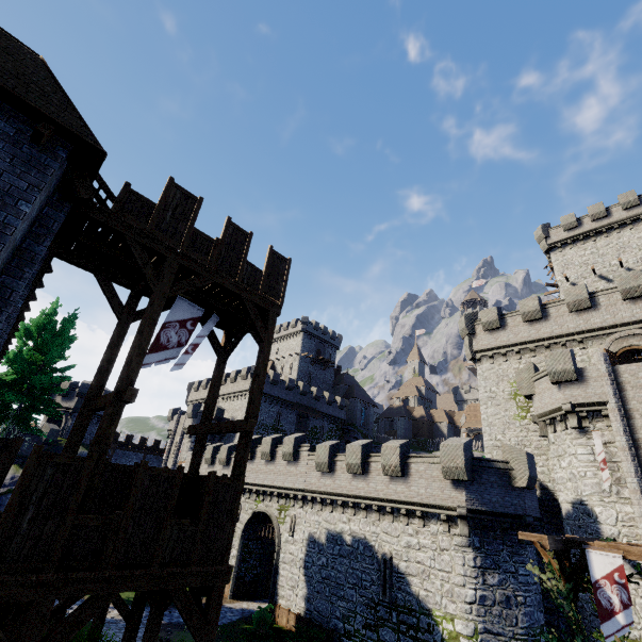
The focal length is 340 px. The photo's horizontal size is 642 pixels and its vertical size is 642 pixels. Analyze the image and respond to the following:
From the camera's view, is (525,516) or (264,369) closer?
(264,369)

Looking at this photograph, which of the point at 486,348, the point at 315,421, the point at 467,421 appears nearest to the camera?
the point at 486,348

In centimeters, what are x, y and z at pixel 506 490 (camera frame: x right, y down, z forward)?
(983, 901, 1798)

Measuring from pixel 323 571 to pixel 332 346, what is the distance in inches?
1961

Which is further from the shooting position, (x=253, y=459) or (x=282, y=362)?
(x=282, y=362)

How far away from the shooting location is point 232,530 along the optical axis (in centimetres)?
928

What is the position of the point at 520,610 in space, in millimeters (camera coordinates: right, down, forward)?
(9475, 13809, 16079)

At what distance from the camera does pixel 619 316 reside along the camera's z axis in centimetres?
2252

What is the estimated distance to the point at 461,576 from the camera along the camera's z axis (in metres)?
16.9

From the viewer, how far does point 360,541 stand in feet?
70.0

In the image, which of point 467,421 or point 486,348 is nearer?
point 486,348

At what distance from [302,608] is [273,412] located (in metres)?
28.6

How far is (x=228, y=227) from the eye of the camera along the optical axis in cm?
1181

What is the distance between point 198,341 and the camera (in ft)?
41.4

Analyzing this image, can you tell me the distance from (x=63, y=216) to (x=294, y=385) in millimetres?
46223

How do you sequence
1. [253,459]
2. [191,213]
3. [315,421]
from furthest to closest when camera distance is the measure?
[315,421], [253,459], [191,213]

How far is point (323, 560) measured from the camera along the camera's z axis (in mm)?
22649

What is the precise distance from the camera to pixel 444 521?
18204 mm

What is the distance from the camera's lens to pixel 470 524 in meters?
17.7

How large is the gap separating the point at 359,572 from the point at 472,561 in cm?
716

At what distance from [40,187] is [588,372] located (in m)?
25.1

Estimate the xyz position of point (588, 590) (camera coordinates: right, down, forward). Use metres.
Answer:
(7.82, 7.90, 9.89)

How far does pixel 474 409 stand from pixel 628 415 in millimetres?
50496
